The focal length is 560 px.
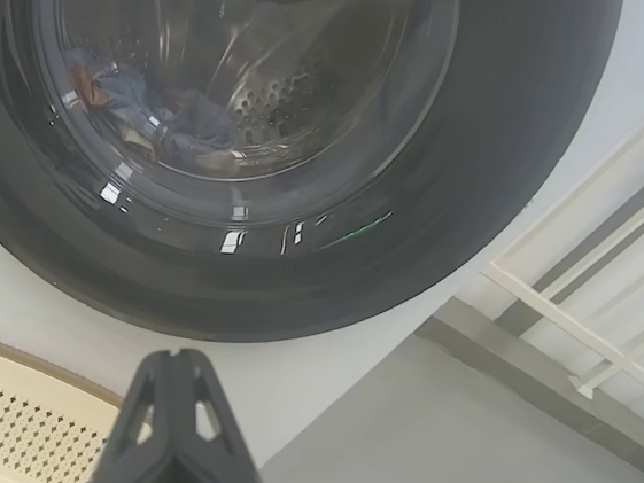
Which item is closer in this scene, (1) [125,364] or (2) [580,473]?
(1) [125,364]

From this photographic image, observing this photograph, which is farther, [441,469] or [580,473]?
[580,473]

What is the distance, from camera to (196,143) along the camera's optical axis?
493 millimetres

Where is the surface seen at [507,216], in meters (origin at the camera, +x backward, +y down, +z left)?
(-0.457, -0.016, -0.134)

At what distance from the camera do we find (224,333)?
474 mm

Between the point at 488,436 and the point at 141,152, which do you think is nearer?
the point at 141,152

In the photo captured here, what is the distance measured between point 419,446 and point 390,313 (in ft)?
2.219

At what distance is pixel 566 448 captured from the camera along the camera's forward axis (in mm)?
1681

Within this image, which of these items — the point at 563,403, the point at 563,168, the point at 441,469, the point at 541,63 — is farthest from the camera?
the point at 563,403

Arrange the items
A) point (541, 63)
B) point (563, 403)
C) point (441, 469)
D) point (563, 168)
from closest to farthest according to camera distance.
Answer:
point (541, 63), point (563, 168), point (441, 469), point (563, 403)

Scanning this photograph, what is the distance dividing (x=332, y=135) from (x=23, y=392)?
0.360 m

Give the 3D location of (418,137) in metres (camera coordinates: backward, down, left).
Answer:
(-0.445, -0.074, -0.068)

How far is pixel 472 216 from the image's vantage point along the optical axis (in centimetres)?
45.8

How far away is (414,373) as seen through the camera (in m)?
1.386

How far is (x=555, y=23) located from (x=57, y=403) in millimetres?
491

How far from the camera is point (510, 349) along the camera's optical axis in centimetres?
179.6

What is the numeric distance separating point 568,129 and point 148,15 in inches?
12.39

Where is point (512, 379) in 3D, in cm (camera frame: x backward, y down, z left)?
(-172.3, 40.2, -53.7)

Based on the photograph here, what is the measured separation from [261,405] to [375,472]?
452 mm

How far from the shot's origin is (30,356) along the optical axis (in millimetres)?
460

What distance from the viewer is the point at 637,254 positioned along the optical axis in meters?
1.784

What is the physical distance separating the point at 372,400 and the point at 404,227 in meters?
0.753

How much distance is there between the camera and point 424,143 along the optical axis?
446mm
